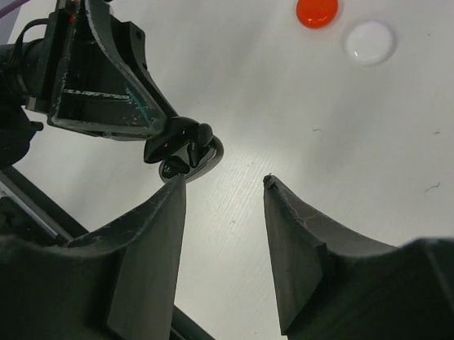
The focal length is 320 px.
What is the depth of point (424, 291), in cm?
3.4
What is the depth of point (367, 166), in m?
0.36
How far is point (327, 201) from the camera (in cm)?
37.6
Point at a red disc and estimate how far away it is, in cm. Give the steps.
Position in the image: (316, 9)
Edge pixels: (296, 7), (337, 7)
Apparent size = 337 - 296 = 41 px
Actual size ~ 4.7 cm
Depth = focal length * actual size / apparent size = 320 * 4.7 / 41 = 36.7 cm
